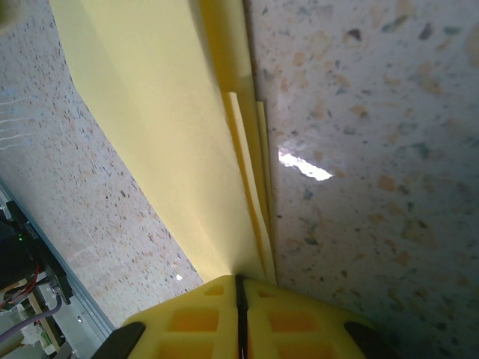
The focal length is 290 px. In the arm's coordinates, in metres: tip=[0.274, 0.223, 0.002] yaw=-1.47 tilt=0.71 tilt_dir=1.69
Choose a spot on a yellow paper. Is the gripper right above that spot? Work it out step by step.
Yellow paper: pixel (138, 60)
Spot straight below the gripper: (245, 290)
Gap right in the image ≈ -0.041 m
Gap up in the image ≈ 0.066 m
Image right, in the arm's axes = (cos(yaw), sin(yaw)) = (cos(-1.47), sin(-1.47)) = (0.101, -0.995)
Image up, in the arm's axes = (-sin(yaw), cos(yaw)) = (0.995, 0.101)
Move = gap right * image right + gap up * image up = -0.041 * (0.101, -0.995) + 0.066 * (0.995, 0.101) = (0.062, 0.047) m
New position = tip + move = (0.274, 0.223) + (0.062, 0.047) = (0.336, 0.270) m
Length of the move = sqrt(0.062^2 + 0.047^2) = 0.078 m
Lined up (within 0.02 m)? 0.078 >= 0.02, so no
